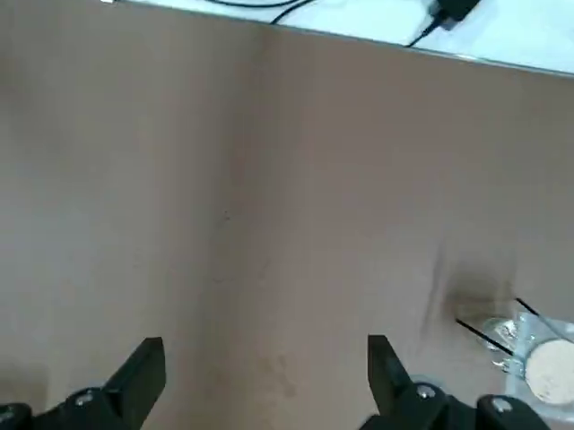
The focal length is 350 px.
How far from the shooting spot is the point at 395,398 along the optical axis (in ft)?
0.327

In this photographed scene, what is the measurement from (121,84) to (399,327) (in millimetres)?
579

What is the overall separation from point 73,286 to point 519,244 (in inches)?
28.05

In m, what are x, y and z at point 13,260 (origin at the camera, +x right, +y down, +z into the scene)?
(-0.433, 0.069, 0.544)

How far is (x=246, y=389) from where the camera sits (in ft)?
1.837

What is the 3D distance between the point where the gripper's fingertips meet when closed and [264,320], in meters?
0.414

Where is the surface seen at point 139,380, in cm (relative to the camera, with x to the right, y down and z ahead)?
(-5.0, 5.5, 11.5)

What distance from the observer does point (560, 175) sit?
54.3cm

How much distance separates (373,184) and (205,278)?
0.990ft

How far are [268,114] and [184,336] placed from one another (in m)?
0.376

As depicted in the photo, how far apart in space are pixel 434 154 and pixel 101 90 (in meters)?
0.525

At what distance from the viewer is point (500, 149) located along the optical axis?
541mm

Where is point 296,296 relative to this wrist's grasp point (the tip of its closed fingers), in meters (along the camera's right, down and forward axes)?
(0.022, 0.073, 0.396)

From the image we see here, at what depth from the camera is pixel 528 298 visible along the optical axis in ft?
1.816

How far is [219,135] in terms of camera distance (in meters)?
0.536

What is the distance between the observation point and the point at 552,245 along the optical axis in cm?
54.9

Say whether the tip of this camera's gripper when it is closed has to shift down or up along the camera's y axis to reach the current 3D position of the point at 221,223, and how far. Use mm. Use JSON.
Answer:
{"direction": "up", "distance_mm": 44}

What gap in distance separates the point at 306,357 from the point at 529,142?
0.491 m

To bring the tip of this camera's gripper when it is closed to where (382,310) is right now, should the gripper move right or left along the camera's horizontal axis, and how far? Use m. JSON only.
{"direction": "right", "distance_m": 0.159}

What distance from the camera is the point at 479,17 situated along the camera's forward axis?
1.765 ft

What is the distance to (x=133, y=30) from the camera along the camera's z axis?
526mm

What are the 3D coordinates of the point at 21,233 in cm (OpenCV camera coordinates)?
(-42.0, 2.7, 54.2)
